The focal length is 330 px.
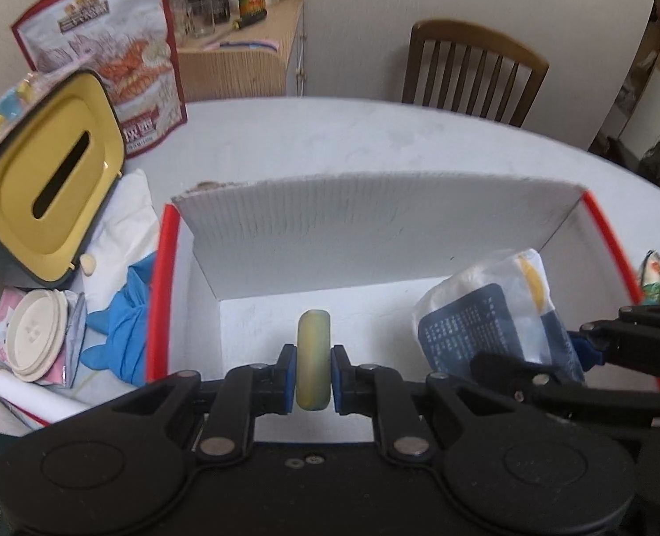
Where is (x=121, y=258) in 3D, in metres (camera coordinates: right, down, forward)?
(-0.184, -0.009, 0.250)

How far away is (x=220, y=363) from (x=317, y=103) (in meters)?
0.338

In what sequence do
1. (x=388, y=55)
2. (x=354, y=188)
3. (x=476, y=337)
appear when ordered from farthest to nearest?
(x=388, y=55) > (x=354, y=188) > (x=476, y=337)

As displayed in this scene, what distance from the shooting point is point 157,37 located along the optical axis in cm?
24.4

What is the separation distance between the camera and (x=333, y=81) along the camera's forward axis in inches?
37.83

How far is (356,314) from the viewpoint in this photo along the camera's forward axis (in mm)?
239

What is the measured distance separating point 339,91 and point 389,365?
3.331ft

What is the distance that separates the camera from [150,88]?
0.281m

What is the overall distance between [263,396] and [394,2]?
104.4 centimetres

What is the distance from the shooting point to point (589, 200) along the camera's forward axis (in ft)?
0.590

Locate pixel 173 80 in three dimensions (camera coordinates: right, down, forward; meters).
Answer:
(-0.175, -0.215, 0.300)

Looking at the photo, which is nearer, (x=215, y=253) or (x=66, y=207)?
(x=215, y=253)

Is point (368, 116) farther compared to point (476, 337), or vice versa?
point (368, 116)

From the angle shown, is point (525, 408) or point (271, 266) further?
point (271, 266)

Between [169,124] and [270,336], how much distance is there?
294mm

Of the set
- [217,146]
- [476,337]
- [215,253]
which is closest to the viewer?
[476,337]

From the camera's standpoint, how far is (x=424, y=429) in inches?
2.53

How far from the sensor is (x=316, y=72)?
92.9 centimetres

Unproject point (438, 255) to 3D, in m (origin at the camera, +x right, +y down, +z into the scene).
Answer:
(0.079, -0.010, 0.232)

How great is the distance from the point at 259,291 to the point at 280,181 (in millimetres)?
101

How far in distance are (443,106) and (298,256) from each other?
3.150 feet

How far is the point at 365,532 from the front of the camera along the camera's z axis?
1.52 inches

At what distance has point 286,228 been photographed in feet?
0.609
